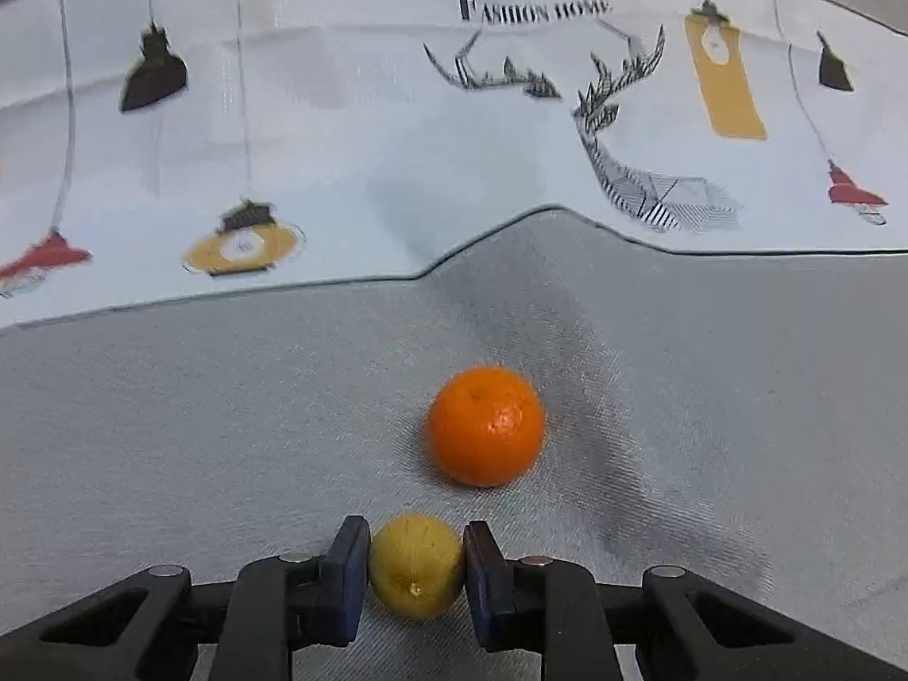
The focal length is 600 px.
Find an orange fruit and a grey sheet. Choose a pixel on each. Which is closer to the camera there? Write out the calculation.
Orange fruit: pixel (487, 423), depth ≈ 17.9 cm
Grey sheet: pixel (836, 437), depth ≈ 19.9 cm
Compare the depths: 17.9 < 19.9
Closer to the camera: orange fruit
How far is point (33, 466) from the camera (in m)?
0.19
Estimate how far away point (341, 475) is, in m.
0.19
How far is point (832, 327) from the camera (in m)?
0.25
